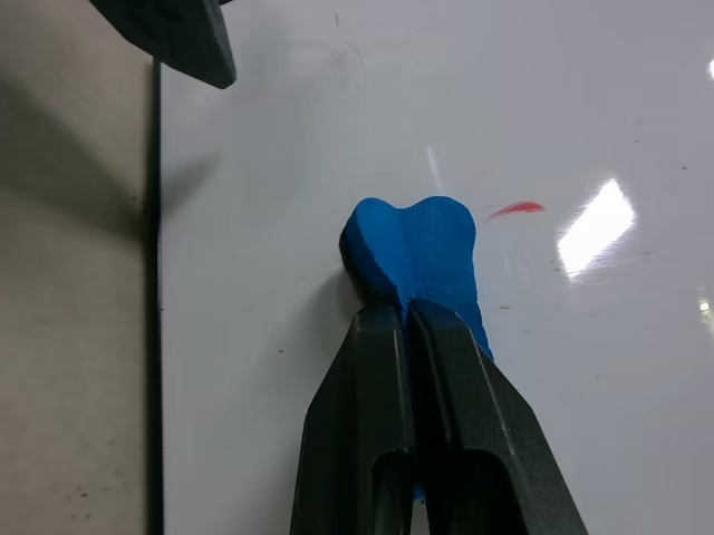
* **the eraser at (416, 259) camera range:** 11.2cm
* **camera range gap the spot at (192, 350) over the spot at (621, 395):** 2.4cm
* **camera-to-spot at (41, 405) distance:** 10.0cm
* **farther from camera (the spot at (367, 135) vs the spot at (112, 439)):** the spot at (367, 135)
* **sensor-to-spot at (148, 495) distance:** 11.3cm
